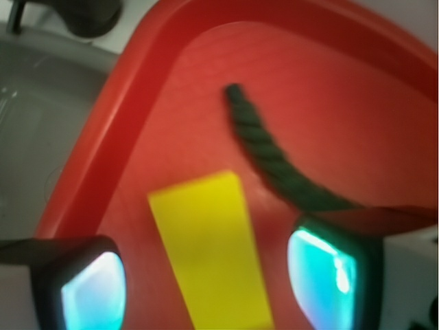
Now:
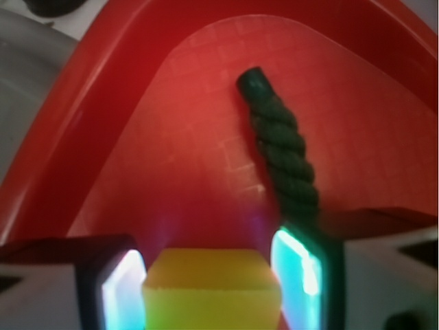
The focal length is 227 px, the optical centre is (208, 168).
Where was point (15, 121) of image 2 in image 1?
[49, 133]
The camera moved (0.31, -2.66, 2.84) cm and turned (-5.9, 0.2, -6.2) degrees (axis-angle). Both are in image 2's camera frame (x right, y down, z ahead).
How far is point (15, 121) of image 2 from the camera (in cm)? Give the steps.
In image 1: (49, 133)
Lens distortion: too large to triangulate
Depth: about 12.7 cm
